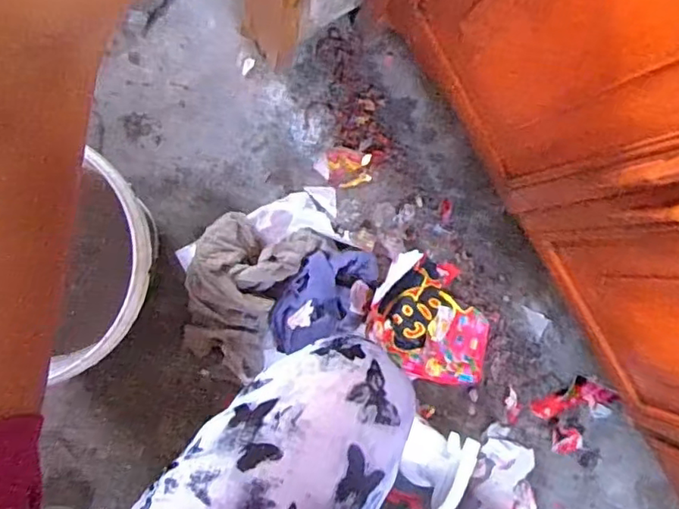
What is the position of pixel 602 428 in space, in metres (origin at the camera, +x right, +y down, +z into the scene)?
(0.382, 0.254, 0.893)

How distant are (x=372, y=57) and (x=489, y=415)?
54.1cm

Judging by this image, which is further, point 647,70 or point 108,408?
point 108,408

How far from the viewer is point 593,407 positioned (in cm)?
89.2

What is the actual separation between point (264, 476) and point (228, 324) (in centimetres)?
36.2

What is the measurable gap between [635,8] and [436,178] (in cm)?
47.4

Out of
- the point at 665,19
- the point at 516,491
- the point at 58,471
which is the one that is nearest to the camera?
the point at 665,19

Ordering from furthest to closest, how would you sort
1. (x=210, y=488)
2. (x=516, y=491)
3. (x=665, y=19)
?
(x=516, y=491)
(x=210, y=488)
(x=665, y=19)

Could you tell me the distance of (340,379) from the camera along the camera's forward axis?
1.507 ft

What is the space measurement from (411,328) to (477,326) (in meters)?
0.098

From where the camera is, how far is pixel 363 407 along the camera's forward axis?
449mm

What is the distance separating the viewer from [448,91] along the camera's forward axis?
2.232ft

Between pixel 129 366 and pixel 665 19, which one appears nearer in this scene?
pixel 665 19

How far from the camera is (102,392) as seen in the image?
2.615 ft

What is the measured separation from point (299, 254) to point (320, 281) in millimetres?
45

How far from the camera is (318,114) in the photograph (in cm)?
84.5

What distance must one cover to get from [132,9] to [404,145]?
420mm

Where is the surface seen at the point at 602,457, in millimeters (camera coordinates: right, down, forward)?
(383, 296, 893)

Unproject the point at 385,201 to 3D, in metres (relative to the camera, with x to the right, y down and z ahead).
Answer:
(0.065, -0.077, 0.851)

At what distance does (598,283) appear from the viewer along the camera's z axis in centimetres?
62.4

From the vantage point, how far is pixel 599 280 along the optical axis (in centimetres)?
62.0

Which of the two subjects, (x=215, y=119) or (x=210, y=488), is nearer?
(x=210, y=488)

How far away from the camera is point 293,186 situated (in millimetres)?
835
